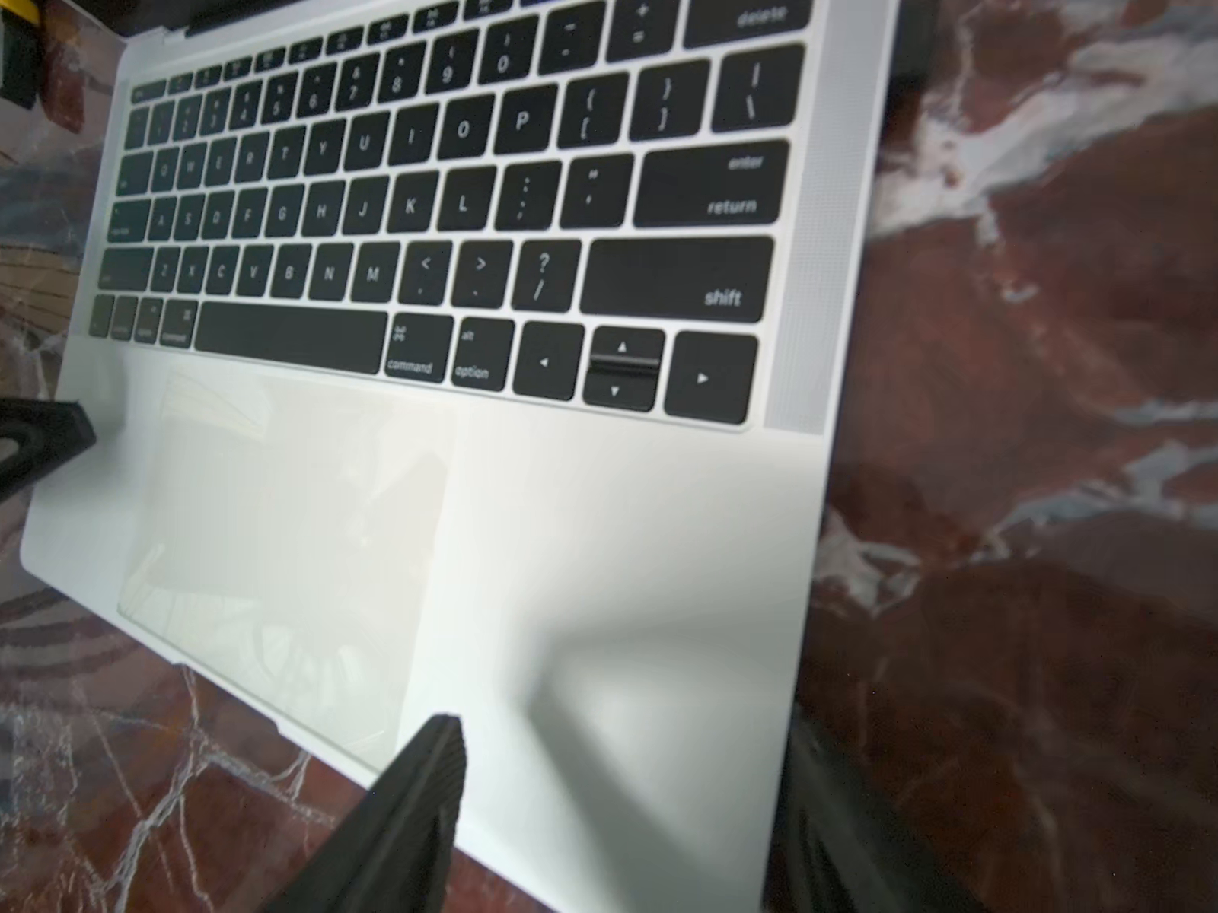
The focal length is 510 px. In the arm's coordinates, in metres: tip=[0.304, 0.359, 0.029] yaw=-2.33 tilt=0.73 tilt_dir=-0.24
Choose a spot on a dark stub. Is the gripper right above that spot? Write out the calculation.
Dark stub: at (915, 57)
Spot straight below the gripper: (632, 729)
Error right in the picture ≈ 0.056 m
Error up in the picture ≈ 0.115 m
Picture right, in the arm's axes = (cos(yaw), sin(yaw)) = (cos(-2.33), sin(-2.33)) = (-0.688, -0.725)
Picture up, in the arm's axes = (-sin(yaw), cos(yaw)) = (0.725, -0.688)
Move = error right × picture right + error up × picture up = 0.056 × (-0.688, -0.725) + 0.115 × (0.725, -0.688) = (0.045, -0.120) m
Target = tip + move = (0.304, 0.359) + (0.045, -0.120) = (0.349, 0.239) m
Distance to move = √(0.045² + (-0.120)²) = 0.128 m
Lined up (within 0.02 m)? 0.128 ≥ 0.02, so no
